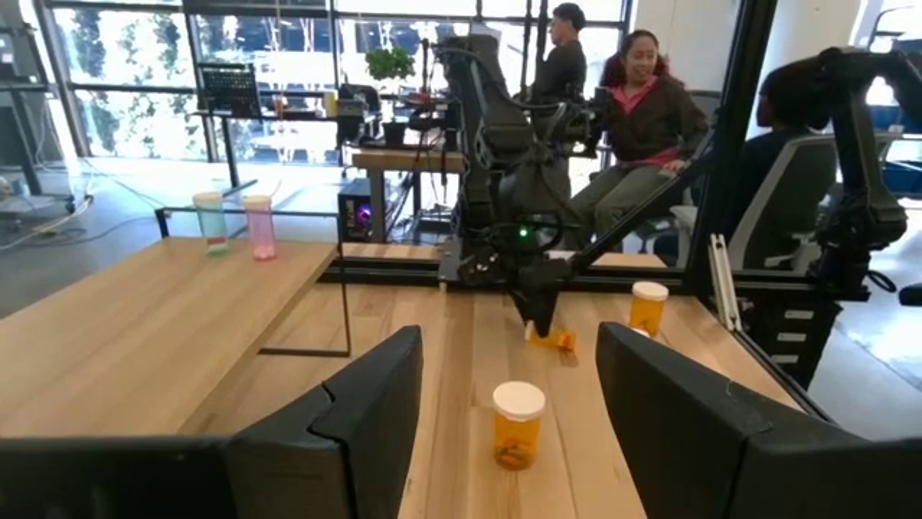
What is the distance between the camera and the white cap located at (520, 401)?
16.0 inches
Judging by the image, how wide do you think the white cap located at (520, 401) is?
1.8 inches
